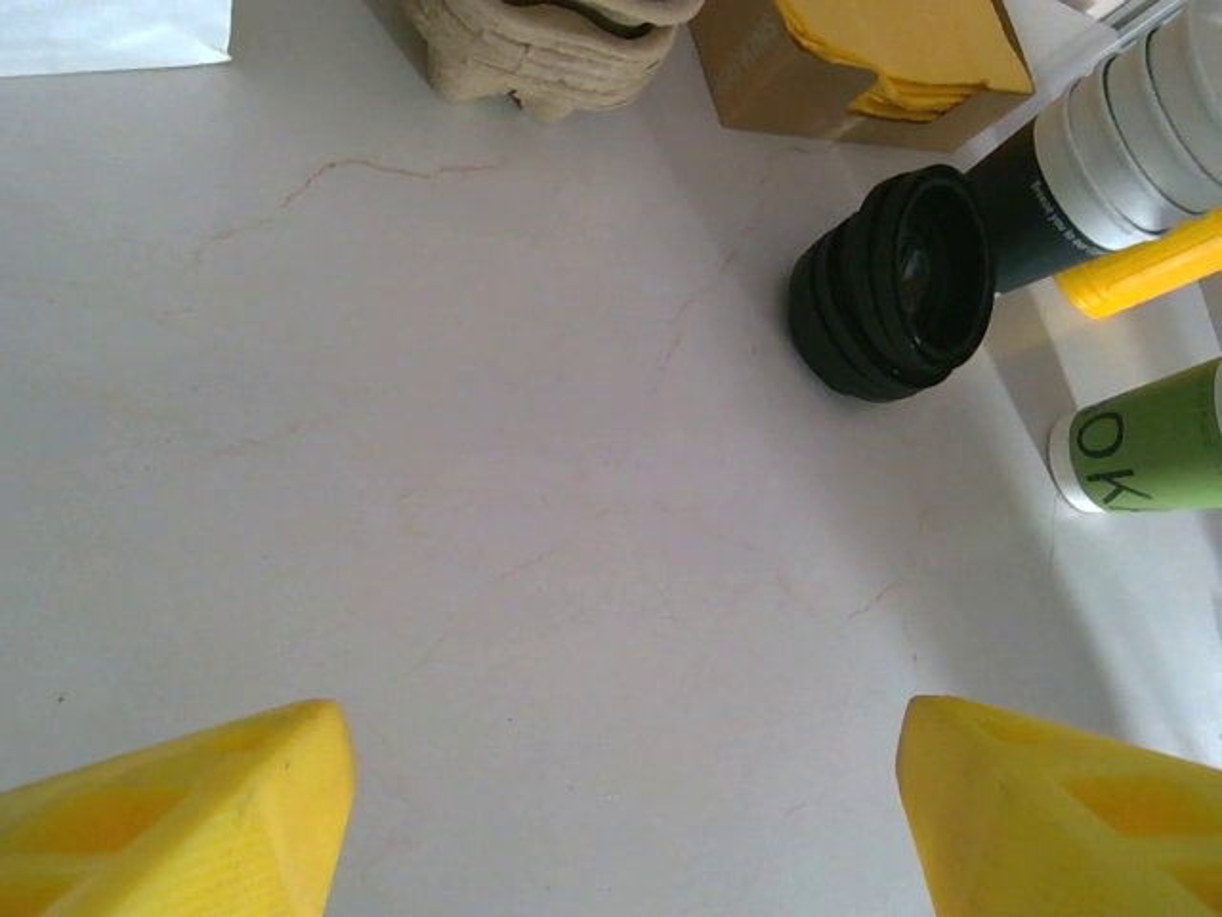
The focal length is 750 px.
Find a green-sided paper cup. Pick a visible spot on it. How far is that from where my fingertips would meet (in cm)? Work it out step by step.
Where the fingertips would meet: pixel (624, 737), depth ≈ 9.4 cm
Green-sided paper cup: pixel (1138, 449), depth ≈ 40.5 cm
Forward = object depth − fingertip depth = 40.5 − 9.4 = 31.1 cm
Right of the fingertips ≈ 28.5 cm
Down from the fingertips ≈ -3.9 cm
Distance = √(forward² + right² + down²) = √(31.1² + 28.5² + (-3.9)²) = 42.4 cm
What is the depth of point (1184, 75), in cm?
30.4
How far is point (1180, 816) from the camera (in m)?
0.068
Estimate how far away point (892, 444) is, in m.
0.391
